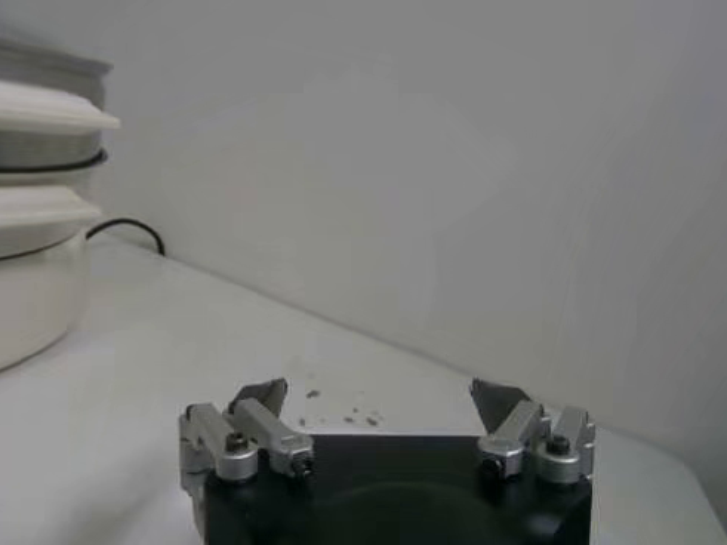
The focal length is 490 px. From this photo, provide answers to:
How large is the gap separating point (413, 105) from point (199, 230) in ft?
0.998

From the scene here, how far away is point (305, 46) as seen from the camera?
1.701 feet

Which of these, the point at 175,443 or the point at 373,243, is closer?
the point at 175,443

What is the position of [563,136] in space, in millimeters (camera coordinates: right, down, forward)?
(181, -123, 447)

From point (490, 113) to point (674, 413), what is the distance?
33.2cm

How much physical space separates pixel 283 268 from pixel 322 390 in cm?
19.4

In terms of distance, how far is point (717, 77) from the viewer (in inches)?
15.72

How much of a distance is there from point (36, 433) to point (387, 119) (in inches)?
15.67

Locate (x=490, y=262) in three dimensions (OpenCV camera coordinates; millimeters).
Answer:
(127, -9, 493)

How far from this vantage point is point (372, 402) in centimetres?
43.0

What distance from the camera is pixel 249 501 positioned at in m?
0.132

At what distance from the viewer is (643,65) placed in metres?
0.415

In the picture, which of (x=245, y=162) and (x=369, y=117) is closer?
(x=369, y=117)

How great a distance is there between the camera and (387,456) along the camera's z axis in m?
0.157

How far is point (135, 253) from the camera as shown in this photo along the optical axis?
0.617m

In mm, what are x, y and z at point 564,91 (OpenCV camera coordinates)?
(179, -161, 439)

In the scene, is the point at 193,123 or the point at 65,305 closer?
the point at 65,305

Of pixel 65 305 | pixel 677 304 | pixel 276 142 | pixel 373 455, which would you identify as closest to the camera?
pixel 373 455

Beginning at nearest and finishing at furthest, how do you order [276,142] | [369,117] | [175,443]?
[175,443], [369,117], [276,142]

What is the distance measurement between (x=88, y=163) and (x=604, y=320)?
1.511 ft

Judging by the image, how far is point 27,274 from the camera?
1.074 feet

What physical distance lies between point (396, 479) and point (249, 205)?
1.568 ft

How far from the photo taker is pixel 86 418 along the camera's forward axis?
1.066 ft
